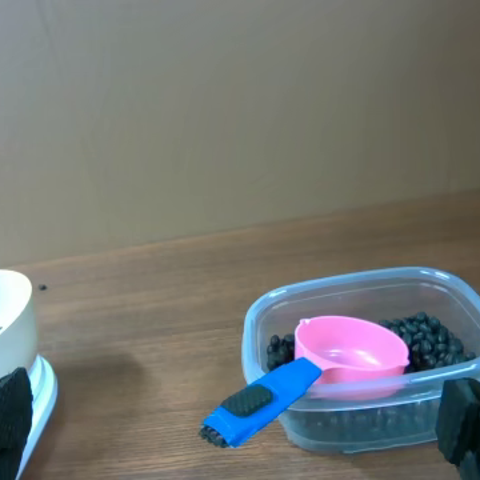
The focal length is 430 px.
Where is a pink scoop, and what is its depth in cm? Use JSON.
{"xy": [355, 348], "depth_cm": 30.4}
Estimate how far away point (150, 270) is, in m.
0.570
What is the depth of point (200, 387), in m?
0.362
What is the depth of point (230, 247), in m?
0.583
